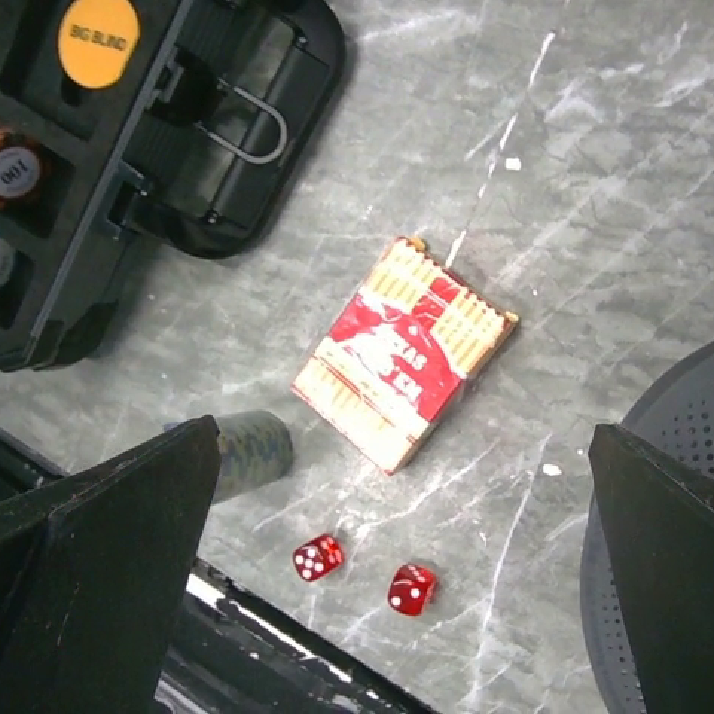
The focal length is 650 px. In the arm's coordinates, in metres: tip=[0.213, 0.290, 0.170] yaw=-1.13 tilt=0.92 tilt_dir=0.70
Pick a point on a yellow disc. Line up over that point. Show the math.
Yellow disc: at (97, 37)
Going straight down, the gripper lands at: (522, 396)
Error right in the picture ≈ -0.201 m
Error up in the picture ≈ 0.176 m
Picture right, in the arm's axes = (cos(yaw), sin(yaw)) = (cos(-1.13), sin(-1.13)) = (0.427, -0.904)
Picture up, in the arm's axes = (-sin(yaw), cos(yaw)) = (0.904, 0.427)
Move = error right · picture right + error up · picture up = -0.201 · (0.427, -0.904) + 0.176 · (0.904, 0.427) = (0.073, 0.257) m
Target = tip + move = (0.213, 0.290) + (0.073, 0.257) = (0.286, 0.547) m
Length of the move = √(0.073² + 0.257²) = 0.267 m
Already lined up (within 0.02 m)? 0.267 ≥ 0.02, so no
